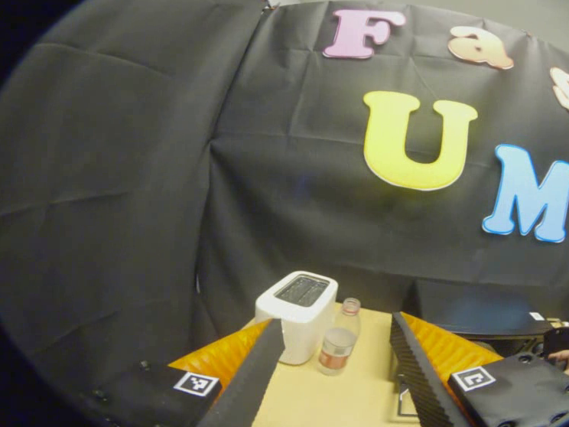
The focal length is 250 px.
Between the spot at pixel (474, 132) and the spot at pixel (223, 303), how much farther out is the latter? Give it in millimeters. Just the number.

409

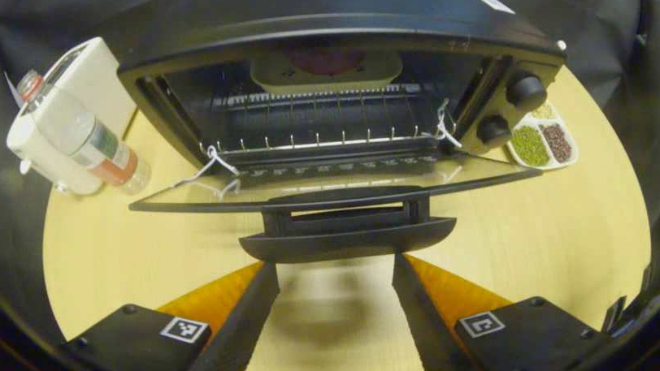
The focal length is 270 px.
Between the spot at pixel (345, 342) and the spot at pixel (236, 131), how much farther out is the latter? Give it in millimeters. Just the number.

61

